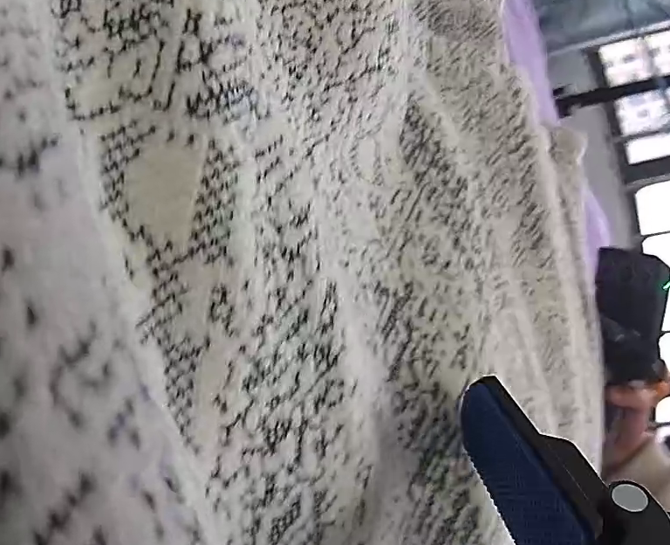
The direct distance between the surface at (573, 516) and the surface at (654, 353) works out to 48.7 cm.
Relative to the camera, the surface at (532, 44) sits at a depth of 73.9 cm.
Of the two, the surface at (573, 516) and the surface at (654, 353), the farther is the surface at (654, 353).
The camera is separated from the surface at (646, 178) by 123.5 cm.
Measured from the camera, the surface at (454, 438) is 11.9 cm away.
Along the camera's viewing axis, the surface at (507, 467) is 9.7 cm out.
